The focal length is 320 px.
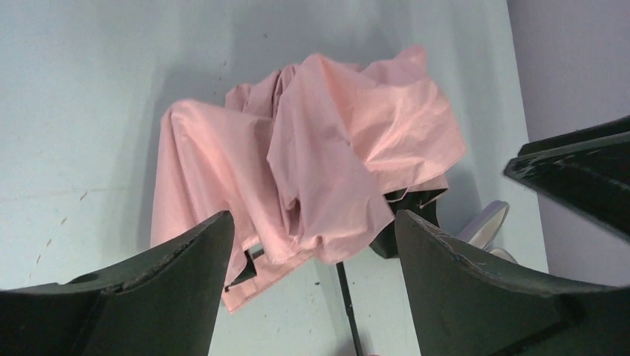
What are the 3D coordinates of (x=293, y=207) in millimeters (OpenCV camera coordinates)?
(-18, 22, 248)

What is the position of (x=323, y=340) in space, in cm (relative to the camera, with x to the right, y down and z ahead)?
(0.6, 16.2, 31.8)

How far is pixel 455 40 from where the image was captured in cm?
53.4

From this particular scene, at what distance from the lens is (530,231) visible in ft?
1.993

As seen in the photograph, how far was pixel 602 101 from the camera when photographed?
1.990ft

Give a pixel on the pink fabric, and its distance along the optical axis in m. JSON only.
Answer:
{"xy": [312, 148], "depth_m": 0.217}

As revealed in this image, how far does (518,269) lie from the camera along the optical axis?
8.1 centimetres

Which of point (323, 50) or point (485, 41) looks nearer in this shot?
point (323, 50)

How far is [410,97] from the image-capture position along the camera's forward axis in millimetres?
239

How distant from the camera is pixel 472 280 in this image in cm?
7.6

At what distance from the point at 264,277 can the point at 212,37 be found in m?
0.222

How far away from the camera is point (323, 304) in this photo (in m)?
0.323

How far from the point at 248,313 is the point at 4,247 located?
173 millimetres

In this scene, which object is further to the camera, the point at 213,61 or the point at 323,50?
the point at 323,50

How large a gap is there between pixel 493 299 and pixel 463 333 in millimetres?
20

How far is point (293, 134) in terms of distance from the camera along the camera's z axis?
226 millimetres

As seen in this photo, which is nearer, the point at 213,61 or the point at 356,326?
the point at 213,61

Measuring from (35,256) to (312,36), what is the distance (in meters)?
0.311
